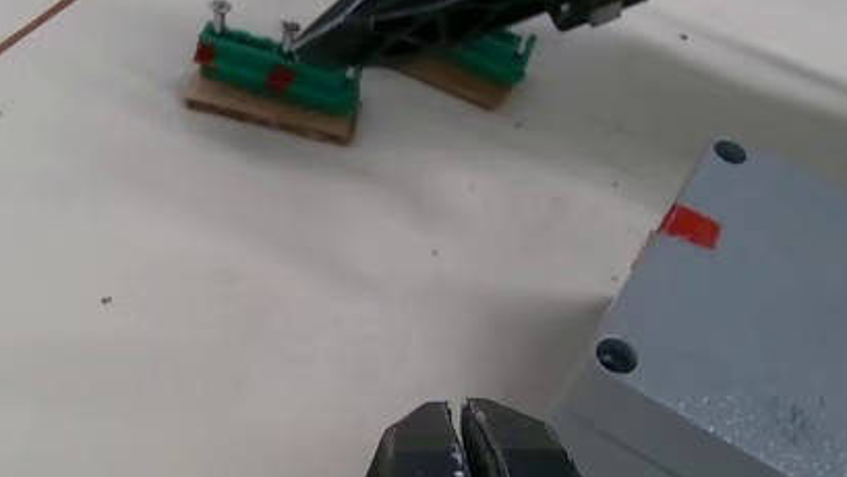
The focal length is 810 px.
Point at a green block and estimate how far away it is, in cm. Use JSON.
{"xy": [243, 61], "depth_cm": 22.8}
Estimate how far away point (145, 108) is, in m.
0.237
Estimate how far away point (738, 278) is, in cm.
15.6
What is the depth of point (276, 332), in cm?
20.1
